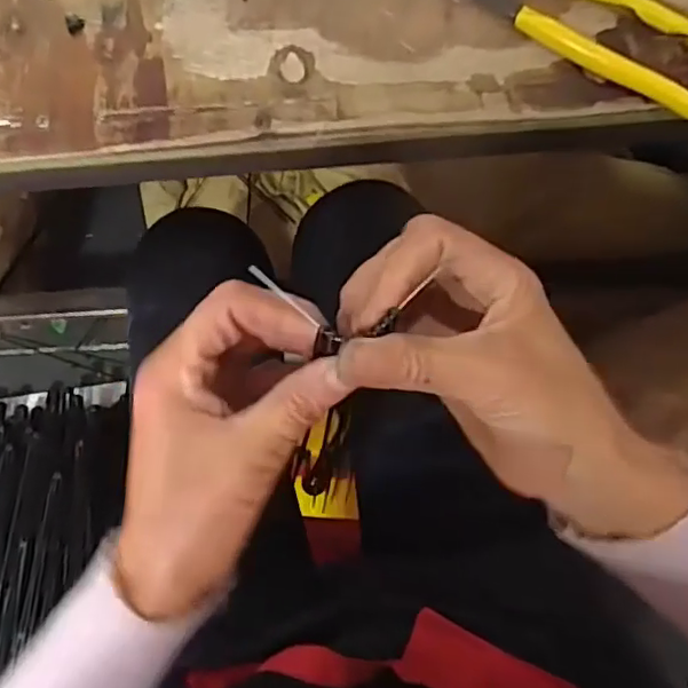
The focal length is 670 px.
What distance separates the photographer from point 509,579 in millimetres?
473

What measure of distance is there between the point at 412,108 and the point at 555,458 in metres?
0.209

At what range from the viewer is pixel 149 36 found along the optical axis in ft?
1.213

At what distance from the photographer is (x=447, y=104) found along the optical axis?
36.9 centimetres

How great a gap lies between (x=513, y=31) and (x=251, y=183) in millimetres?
728

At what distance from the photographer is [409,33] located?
37.5cm

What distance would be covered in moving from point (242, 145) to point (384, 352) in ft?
0.609

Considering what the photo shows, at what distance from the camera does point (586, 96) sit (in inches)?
14.55

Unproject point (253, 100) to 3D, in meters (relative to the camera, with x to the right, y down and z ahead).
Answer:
(-0.052, -0.139, 0.368)

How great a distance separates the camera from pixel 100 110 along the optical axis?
1.196ft

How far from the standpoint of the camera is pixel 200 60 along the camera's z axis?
1.211 ft

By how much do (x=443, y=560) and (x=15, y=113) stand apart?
16.01 inches

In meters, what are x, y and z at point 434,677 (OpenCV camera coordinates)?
(0.048, 0.185, 0.396)

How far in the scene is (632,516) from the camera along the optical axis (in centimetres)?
27.6

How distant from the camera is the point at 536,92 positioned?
1.214ft

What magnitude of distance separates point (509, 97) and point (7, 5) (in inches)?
11.74

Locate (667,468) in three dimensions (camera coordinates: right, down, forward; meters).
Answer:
(0.123, 0.047, 0.276)
